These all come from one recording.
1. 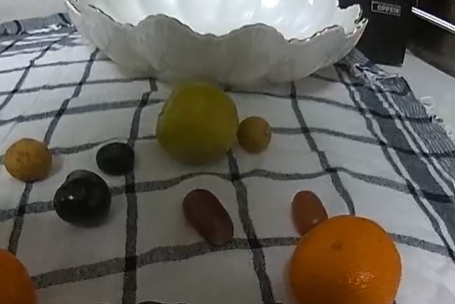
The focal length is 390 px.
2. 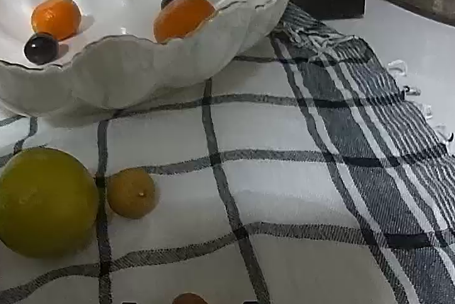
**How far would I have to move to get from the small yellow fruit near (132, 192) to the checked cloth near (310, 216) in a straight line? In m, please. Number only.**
0.081

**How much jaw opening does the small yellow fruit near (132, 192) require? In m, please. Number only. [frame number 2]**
0.024

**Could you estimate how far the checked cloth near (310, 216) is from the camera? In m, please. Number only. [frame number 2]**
0.170

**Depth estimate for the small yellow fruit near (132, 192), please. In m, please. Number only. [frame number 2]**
0.172

